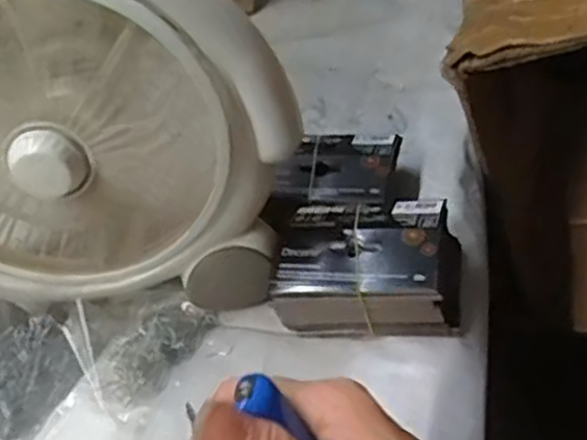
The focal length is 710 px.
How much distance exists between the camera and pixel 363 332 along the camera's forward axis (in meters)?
0.43

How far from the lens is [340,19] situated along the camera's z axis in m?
0.72

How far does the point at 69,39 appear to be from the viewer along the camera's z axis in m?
0.46

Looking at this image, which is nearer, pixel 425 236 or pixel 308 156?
pixel 425 236

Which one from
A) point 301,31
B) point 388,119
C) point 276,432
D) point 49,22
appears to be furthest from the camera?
point 301,31

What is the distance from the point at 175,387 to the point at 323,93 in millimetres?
313

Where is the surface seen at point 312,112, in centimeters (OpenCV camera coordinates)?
(1.7, -9.4, 62.1)

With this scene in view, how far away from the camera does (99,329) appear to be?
1.506 ft

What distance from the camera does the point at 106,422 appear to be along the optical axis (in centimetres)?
41.0

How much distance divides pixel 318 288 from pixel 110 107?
0.553 feet

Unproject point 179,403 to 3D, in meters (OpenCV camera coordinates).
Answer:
(-0.066, 0.106, 0.416)

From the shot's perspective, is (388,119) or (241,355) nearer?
(241,355)

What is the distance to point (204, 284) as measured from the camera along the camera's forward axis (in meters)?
0.45

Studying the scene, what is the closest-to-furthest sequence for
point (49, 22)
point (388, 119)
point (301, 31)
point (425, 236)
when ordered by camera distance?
point (425, 236) < point (49, 22) < point (388, 119) < point (301, 31)

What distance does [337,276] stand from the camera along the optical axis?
413mm

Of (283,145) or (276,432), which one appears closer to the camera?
(276,432)

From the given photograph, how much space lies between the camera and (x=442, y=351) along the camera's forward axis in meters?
0.41

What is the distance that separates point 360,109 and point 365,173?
146 millimetres

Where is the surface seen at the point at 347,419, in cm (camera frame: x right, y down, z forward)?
(1.8, 6.6, 23.4)

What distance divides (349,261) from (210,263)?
0.299 ft

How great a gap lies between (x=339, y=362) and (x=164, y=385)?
105 millimetres

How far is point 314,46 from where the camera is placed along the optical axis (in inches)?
27.25

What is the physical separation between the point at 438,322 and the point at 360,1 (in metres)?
0.44
